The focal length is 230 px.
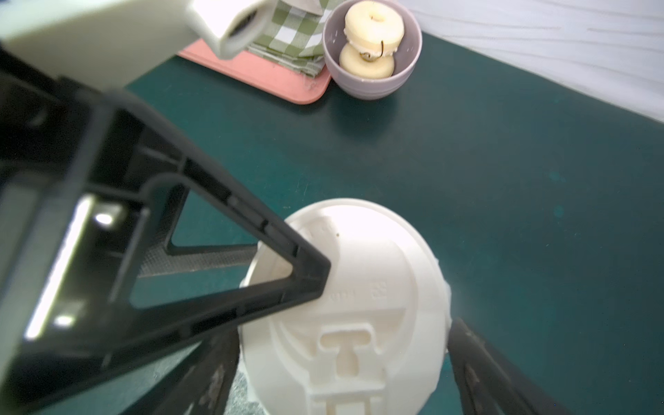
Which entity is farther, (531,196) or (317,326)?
(531,196)

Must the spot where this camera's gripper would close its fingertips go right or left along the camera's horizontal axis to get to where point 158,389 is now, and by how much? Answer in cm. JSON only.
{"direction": "left", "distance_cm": 5.0}

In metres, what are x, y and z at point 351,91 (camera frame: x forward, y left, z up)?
(0.300, -0.023, 0.136)

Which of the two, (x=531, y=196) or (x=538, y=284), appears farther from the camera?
(x=531, y=196)

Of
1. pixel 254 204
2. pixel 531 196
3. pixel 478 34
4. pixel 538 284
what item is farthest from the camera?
pixel 478 34

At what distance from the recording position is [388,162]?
31.1 cm

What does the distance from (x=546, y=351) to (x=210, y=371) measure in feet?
1.134

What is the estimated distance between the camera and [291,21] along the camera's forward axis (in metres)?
0.358

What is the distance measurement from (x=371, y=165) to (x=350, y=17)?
0.549 ft

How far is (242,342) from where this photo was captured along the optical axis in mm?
97

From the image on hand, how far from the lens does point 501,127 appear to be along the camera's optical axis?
32.7 centimetres

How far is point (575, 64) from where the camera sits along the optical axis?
324 mm

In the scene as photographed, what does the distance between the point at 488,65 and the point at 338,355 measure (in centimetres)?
43.1

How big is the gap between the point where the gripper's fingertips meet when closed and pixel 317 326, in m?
0.010

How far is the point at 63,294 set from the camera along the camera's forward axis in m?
0.050

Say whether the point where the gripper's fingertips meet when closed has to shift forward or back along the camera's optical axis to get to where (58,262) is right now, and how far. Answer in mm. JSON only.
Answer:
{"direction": "back", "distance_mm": 47}

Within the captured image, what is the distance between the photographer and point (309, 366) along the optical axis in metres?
0.097

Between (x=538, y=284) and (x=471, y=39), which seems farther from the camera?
(x=471, y=39)

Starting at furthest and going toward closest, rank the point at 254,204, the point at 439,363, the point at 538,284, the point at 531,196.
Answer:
1. the point at 531,196
2. the point at 538,284
3. the point at 439,363
4. the point at 254,204

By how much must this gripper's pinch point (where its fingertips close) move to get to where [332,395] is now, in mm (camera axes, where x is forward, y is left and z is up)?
(0, 1, -22)

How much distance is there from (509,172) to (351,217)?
30.7cm

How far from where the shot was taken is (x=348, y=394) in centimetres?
9.5

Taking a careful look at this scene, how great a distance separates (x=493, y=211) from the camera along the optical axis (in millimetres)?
297

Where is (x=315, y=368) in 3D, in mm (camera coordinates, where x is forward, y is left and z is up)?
(97, 8, -64)

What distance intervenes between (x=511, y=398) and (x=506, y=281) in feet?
0.878

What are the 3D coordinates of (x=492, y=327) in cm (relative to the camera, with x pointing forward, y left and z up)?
(26.3, -17.9, -13.0)
